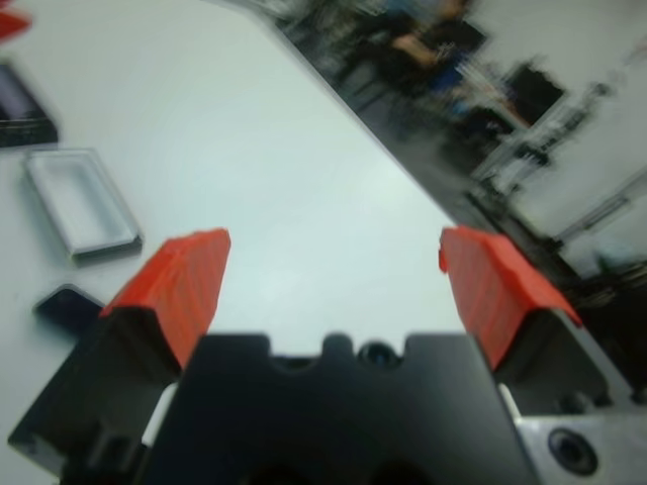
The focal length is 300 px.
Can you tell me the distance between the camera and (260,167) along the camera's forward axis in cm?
35.2

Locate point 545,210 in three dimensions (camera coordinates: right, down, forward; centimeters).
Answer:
(164.7, -39.8, 233.7)

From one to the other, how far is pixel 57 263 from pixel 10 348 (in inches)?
2.30

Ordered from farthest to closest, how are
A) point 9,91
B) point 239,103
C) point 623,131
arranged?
point 623,131, point 239,103, point 9,91

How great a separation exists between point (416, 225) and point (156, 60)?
411 millimetres

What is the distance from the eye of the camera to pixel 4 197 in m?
0.20

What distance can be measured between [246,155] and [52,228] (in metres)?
0.20

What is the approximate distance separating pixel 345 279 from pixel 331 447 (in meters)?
0.27

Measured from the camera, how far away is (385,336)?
294 millimetres

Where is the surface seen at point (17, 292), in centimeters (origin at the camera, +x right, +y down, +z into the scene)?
(-19.1, 1.9, 17.7)

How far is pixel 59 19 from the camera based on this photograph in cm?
33.6

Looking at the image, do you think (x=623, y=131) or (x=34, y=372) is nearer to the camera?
(x=34, y=372)

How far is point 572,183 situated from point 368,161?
8.026 feet

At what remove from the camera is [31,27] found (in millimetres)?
306

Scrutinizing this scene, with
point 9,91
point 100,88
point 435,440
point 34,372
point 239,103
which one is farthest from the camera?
point 239,103

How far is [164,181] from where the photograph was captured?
280 millimetres

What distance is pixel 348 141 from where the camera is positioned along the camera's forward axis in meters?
0.50

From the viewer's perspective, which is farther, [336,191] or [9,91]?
[336,191]

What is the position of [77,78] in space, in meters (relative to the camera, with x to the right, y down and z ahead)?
(-0.263, -0.188, 0.301)

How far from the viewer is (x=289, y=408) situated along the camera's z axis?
0.05m

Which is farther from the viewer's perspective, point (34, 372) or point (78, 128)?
point (78, 128)

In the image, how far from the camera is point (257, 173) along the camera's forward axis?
344 mm

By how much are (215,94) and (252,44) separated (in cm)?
21.9
